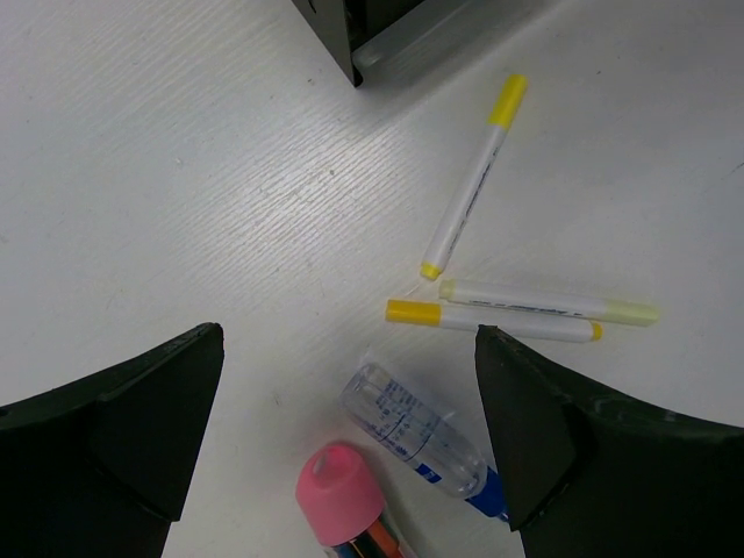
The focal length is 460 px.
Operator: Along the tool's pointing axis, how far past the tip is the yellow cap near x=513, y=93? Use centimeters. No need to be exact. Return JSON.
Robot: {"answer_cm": 16}
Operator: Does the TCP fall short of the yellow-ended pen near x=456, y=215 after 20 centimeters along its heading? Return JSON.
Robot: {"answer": false}
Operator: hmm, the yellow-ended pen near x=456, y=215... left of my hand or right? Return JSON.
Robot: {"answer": "right"}
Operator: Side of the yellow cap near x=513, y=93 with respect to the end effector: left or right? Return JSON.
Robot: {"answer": "right"}
